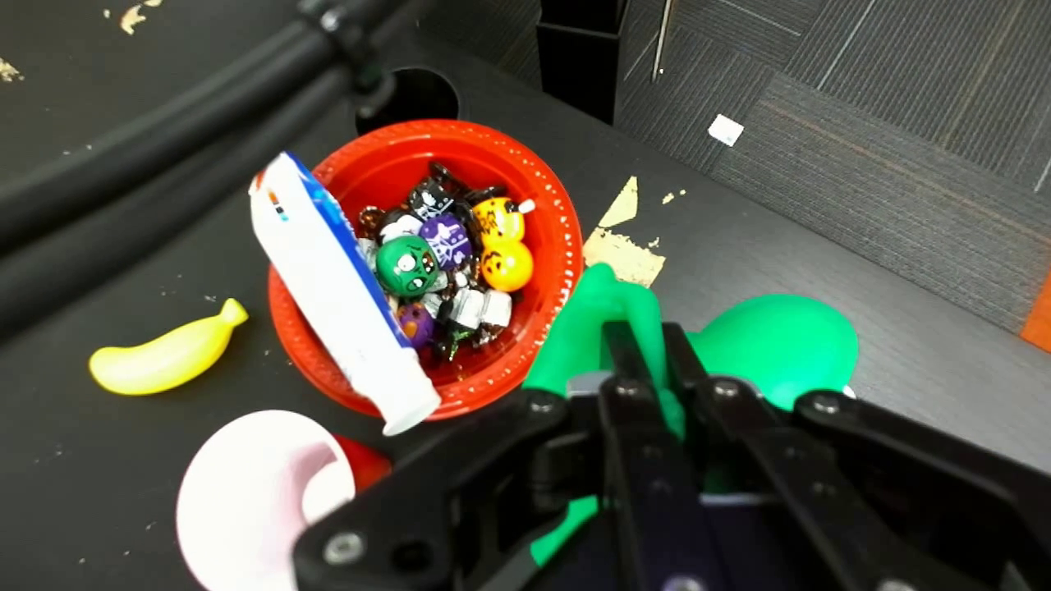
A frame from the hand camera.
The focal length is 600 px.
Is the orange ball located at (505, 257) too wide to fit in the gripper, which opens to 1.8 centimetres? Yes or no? yes
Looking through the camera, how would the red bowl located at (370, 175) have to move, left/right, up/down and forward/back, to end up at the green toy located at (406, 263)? 3.1 centimetres to the right, 5.6 centimetres down, 4.4 centimetres back
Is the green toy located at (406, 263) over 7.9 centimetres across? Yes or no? no
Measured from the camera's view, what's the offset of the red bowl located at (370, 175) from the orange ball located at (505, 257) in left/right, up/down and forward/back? 8.2 centimetres to the left, 5.1 centimetres up, 2.3 centimetres forward
